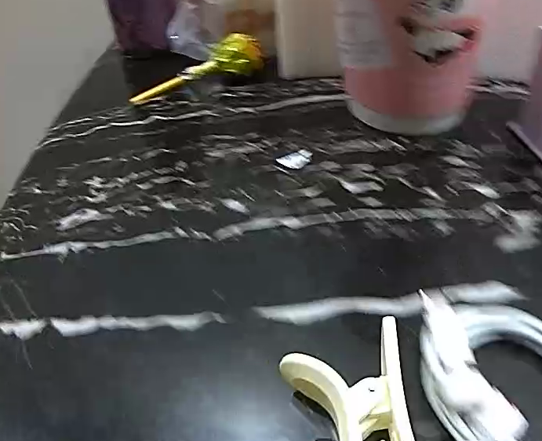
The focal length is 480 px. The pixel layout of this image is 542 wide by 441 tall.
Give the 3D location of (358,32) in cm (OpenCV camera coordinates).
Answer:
(3.2, -8.1, 19.3)

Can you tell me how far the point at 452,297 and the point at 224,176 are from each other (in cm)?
11.3

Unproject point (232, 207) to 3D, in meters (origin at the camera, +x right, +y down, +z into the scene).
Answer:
(-0.016, -0.006, 0.202)

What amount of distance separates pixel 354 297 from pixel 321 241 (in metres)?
0.029

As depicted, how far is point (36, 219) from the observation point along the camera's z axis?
0.738 ft

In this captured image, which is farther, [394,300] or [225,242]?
[225,242]

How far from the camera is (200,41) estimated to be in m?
0.290

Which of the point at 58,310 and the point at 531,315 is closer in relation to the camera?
the point at 531,315

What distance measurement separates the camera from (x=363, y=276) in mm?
165

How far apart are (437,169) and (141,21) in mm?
230

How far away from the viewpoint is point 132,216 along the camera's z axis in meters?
0.209

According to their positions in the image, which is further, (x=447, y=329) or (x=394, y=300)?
(x=394, y=300)

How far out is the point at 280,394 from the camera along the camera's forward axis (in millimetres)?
139

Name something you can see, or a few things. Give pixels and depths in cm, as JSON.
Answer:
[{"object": "marble table", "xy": [207, 238], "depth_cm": 19.1}]

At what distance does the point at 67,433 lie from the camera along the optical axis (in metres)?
0.142

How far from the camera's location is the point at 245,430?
0.436ft

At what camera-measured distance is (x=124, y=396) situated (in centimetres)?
14.8

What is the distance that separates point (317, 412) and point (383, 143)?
0.432ft
